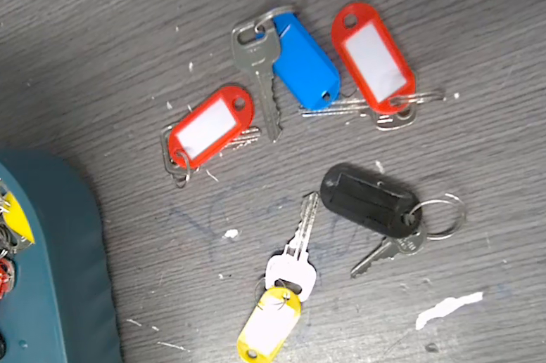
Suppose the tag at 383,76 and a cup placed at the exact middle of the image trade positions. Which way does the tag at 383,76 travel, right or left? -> left
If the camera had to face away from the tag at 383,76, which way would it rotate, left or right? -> left
